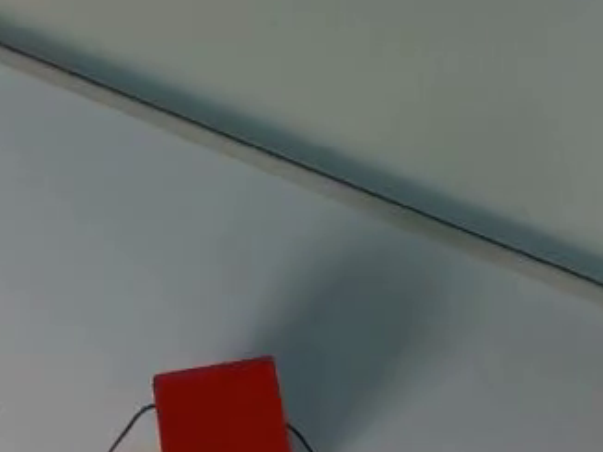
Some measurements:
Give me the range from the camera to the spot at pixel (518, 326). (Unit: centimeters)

57.2

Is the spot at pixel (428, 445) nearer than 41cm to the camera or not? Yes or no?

No.

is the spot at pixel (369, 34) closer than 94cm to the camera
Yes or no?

Yes.

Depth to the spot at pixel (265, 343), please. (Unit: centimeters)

56.5

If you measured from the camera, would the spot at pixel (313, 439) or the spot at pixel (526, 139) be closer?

spot at pixel (313, 439)

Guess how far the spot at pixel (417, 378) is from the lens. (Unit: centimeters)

55.9

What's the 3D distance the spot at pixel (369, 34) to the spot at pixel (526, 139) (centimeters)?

10.9

